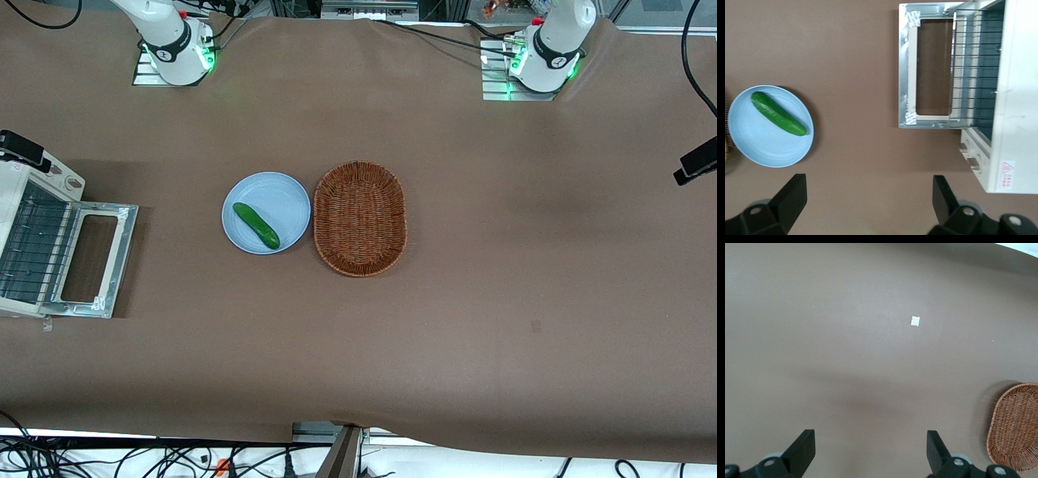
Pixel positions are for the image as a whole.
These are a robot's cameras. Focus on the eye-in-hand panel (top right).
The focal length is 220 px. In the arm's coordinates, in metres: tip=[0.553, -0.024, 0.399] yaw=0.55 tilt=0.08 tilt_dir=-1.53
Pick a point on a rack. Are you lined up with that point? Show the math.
Rack: at (973, 62)
Going straight down, the gripper lands at: (890, 91)
Gap right in the image ≈ 0.189 m
Gap up in the image ≈ 0.068 m
Image right, in the arm's axes = (cos(yaw), sin(yaw)) = (cos(0.55), sin(0.55)) = (0.853, 0.523)
Image up, in the arm's axes = (-sin(yaw), cos(yaw)) = (-0.523, 0.853)
Move = gap right * image right + gap up * image up = 0.189 * (0.853, 0.523) + 0.068 * (-0.523, 0.853) = (0.126, 0.157) m
Goal = tip + move = (0.553, -0.024) + (0.126, 0.157) = (0.679, 0.133) m
Length of the move = sqrt(0.126^2 + 0.157^2) = 0.201 m
Lined up (within 0.02 m)? 0.201 >= 0.02, so no
